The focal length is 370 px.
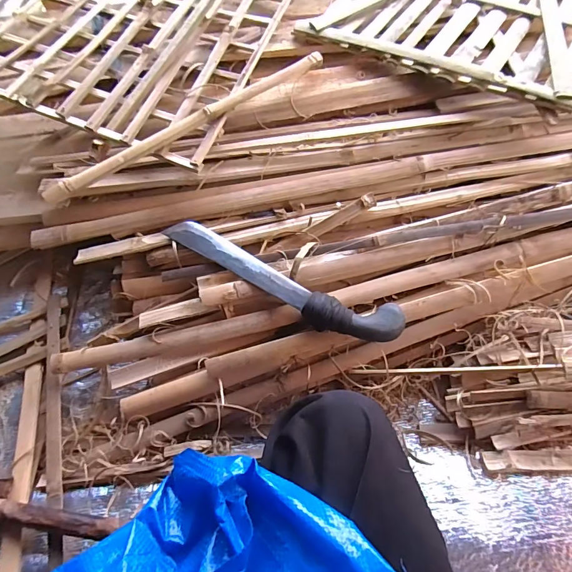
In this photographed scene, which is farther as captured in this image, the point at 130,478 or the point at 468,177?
the point at 468,177

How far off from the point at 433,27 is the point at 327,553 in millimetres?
807

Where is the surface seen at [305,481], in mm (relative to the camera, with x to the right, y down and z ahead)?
(20, 200, 375)

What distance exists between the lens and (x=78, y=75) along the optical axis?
678 mm

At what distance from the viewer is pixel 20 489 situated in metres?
0.52

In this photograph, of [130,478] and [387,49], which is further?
[387,49]

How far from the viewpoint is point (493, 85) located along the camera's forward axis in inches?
22.43

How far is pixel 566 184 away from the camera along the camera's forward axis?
1.853 feet

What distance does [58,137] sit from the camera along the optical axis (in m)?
0.64

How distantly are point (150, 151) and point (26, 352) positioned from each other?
0.40 metres

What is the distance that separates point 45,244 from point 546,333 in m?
0.80

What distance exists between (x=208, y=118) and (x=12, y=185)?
1.160 feet

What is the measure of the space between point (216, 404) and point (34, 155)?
527 mm

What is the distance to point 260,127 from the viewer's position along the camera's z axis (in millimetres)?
633

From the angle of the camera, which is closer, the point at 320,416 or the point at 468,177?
the point at 320,416

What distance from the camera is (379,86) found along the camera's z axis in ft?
2.07

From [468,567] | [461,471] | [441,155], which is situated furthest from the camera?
[441,155]

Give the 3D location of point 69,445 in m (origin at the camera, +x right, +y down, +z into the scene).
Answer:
(-0.324, 0.238, 0.548)

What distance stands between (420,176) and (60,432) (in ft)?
2.25

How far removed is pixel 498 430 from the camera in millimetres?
507

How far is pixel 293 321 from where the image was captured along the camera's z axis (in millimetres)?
549

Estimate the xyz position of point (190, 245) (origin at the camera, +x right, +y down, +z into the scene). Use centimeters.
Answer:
(-15.2, -6.4, 58.5)

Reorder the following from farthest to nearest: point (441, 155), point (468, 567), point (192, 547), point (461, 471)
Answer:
point (441, 155) > point (461, 471) > point (468, 567) > point (192, 547)
